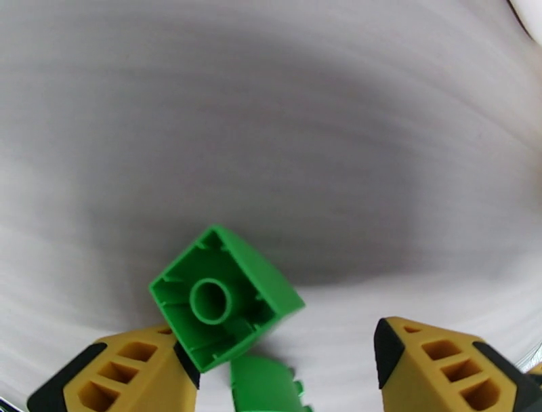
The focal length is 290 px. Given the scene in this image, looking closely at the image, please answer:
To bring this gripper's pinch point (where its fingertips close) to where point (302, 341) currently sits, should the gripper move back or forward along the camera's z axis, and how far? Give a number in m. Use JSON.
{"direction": "forward", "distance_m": 0.019}

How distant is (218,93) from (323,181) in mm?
41

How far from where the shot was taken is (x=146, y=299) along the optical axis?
87 mm

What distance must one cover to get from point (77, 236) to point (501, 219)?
19.9 cm

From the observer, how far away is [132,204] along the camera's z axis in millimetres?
77

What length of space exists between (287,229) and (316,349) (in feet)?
0.206

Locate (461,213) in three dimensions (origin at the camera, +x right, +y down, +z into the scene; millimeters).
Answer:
(84, 7, 111)

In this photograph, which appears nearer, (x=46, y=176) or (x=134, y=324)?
(x=46, y=176)

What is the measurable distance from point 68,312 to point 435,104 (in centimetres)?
16.4

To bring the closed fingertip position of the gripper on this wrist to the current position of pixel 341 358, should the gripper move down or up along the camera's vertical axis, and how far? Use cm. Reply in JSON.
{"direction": "down", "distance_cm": 2.8}

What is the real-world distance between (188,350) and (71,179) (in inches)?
2.40

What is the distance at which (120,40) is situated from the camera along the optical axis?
0.061 metres

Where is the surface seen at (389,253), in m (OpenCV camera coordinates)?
(0.043, 0.021, 0.105)

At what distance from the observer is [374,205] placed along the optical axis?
97 mm

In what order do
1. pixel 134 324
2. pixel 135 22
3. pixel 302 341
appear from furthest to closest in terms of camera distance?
pixel 302 341
pixel 134 324
pixel 135 22

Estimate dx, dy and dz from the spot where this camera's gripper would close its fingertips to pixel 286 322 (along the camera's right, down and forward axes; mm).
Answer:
(1, -1, 13)

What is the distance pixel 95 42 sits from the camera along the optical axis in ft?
0.193

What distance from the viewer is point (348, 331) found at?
11.4 centimetres

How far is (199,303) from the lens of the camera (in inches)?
2.77

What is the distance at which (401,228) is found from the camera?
103 millimetres

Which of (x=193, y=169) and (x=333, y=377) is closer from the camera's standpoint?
(x=193, y=169)

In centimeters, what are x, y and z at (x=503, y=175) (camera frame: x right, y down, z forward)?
(11.9, -1.3, 11.4)

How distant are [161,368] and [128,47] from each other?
3.41 inches

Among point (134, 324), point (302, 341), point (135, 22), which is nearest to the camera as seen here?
point (135, 22)

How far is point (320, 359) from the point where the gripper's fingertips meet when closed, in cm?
4.0

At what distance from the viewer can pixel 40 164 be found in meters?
0.064
